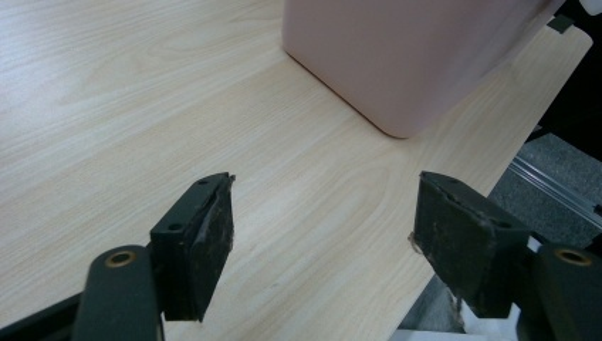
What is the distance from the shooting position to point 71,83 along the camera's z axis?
0.695ft

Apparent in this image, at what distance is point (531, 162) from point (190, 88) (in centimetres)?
123.2

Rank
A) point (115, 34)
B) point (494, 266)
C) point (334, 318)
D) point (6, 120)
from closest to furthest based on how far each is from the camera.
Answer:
point (494, 266) < point (334, 318) < point (6, 120) < point (115, 34)

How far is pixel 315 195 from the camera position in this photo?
192 millimetres

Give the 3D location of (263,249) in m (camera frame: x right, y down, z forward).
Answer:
(-0.021, 0.043, 0.168)

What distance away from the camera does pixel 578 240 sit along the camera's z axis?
3.019ft

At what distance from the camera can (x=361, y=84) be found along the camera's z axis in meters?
0.219

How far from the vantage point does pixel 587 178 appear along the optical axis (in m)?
1.073

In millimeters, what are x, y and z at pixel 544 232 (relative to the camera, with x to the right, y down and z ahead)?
(736, 186, 924)

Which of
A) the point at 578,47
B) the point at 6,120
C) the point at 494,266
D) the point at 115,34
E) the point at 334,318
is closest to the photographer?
the point at 494,266

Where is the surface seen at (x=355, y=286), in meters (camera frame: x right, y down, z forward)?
(0.029, 0.062, 0.164)

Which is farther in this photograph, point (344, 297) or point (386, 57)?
point (386, 57)

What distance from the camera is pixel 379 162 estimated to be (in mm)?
215

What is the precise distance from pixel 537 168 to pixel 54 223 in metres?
1.315

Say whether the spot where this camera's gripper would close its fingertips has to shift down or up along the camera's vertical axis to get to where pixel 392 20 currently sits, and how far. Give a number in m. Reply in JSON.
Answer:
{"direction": "up", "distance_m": 0.094}

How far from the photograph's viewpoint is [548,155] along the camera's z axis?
1.111m

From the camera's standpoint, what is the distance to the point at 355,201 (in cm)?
19.4

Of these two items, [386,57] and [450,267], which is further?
[386,57]

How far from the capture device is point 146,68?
231 millimetres

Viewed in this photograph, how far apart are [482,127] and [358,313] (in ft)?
0.625

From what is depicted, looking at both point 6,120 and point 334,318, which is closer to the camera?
point 334,318

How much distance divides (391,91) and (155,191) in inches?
6.25

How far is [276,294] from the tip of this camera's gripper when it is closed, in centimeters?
7.3

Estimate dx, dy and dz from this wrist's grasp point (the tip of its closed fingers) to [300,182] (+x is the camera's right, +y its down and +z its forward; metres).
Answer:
(-0.010, 0.000, 0.082)

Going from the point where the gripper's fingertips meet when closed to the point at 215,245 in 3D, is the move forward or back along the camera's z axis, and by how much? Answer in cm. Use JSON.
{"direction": "back", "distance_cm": 2.9}
